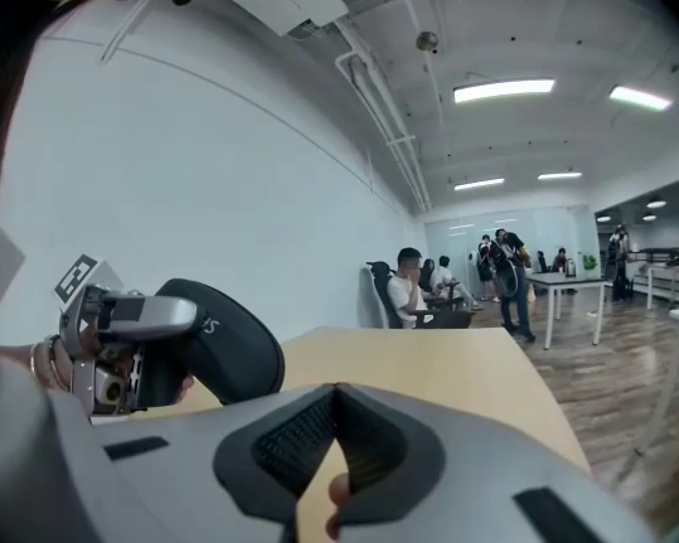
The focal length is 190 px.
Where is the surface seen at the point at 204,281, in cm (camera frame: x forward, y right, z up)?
(64.6, -52.3, -3.1)

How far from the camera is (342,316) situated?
4.657 ft

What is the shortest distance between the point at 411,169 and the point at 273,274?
3283mm

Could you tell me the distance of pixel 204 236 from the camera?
666 mm

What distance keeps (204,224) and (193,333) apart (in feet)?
2.44

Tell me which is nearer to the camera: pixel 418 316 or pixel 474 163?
pixel 418 316

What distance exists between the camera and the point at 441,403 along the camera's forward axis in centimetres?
32.4

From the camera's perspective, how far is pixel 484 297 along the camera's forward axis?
3844 millimetres

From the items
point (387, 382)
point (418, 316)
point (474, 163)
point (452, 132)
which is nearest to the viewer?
point (387, 382)

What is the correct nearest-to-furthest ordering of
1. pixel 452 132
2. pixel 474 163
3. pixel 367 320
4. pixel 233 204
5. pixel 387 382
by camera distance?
pixel 387 382 → pixel 233 204 → pixel 367 320 → pixel 452 132 → pixel 474 163

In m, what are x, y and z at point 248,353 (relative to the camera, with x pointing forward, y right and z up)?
(0.132, -0.071, -0.063)

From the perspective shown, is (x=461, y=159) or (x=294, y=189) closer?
(x=294, y=189)

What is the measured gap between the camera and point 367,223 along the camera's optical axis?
2064 mm

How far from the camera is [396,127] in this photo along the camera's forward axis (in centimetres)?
212.8

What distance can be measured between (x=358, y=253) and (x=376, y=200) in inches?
41.52

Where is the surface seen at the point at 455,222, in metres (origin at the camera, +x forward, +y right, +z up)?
(4.519, 3.032, 1.331)

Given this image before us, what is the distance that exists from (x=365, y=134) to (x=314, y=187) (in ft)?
6.56

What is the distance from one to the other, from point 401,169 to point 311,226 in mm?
2416

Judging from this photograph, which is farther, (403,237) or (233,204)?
(403,237)

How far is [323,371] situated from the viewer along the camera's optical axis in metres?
0.56

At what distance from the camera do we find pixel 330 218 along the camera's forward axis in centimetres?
145.6

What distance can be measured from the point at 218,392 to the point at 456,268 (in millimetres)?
5372

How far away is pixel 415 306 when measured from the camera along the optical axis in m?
1.50
